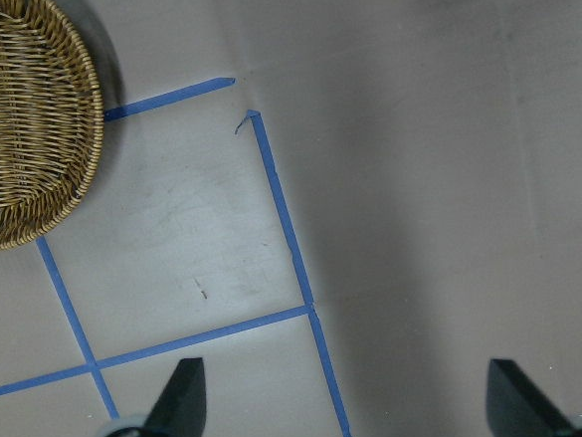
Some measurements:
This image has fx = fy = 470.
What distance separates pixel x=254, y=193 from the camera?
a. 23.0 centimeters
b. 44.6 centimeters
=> b.
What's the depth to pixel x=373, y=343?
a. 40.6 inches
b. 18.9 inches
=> b.
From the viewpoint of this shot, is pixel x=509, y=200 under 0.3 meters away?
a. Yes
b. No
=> b.
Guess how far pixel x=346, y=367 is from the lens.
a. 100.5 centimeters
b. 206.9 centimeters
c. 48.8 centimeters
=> c.
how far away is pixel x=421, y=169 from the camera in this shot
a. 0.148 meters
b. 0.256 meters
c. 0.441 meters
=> c.
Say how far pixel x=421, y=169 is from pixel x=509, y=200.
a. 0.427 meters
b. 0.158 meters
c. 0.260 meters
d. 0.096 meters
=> d.
